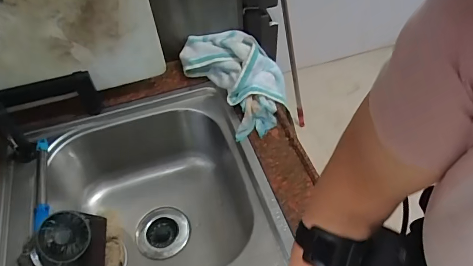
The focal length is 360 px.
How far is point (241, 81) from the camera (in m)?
0.663
